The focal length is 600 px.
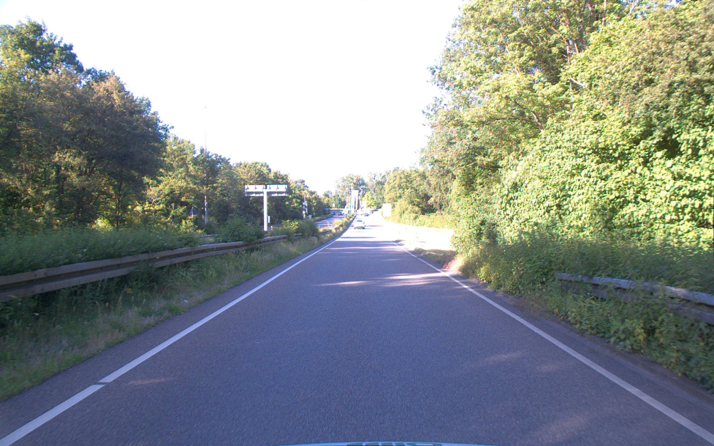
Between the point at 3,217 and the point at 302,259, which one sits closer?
the point at 302,259

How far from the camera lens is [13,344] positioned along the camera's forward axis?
6.62 meters

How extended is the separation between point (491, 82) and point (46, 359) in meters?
18.0

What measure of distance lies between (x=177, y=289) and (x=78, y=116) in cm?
2158

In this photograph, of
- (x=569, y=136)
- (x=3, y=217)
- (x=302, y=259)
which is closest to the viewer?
(x=569, y=136)

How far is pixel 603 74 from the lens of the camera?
12.9 metres

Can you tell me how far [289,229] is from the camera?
32.3 metres

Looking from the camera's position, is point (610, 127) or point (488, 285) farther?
point (488, 285)

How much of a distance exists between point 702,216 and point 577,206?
344 centimetres

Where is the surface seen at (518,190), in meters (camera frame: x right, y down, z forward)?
(5.91, -1.04, 22.76)

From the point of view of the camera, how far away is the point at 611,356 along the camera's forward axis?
7.24 m

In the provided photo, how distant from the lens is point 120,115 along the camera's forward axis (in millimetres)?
32150

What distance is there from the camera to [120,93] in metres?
36.6

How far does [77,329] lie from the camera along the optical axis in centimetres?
775

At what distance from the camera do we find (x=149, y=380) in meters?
5.87

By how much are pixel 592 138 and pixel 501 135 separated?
1311 centimetres

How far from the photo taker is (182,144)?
53081mm

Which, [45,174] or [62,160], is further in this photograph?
[45,174]

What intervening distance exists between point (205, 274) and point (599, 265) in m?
8.22

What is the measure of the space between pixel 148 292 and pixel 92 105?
77.2ft

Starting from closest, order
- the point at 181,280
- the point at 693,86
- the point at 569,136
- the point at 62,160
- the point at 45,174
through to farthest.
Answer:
the point at 693,86
the point at 181,280
the point at 569,136
the point at 62,160
the point at 45,174

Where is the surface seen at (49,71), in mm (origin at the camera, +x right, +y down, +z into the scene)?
(-15593, -7026, 29868)

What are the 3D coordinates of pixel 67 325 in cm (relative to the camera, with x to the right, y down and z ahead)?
(-381, 129, 773)
